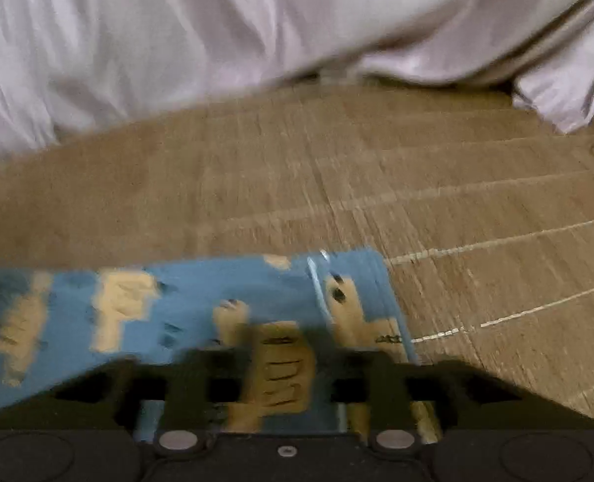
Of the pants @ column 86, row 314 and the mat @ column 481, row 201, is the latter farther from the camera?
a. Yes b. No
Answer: a
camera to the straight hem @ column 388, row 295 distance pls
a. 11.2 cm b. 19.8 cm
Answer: b
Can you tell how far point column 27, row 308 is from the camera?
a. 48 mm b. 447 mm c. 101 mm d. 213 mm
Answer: d
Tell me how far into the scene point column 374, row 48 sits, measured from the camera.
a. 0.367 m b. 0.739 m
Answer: a
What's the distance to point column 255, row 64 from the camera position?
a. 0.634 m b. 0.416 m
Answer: b
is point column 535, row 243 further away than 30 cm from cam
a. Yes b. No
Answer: b
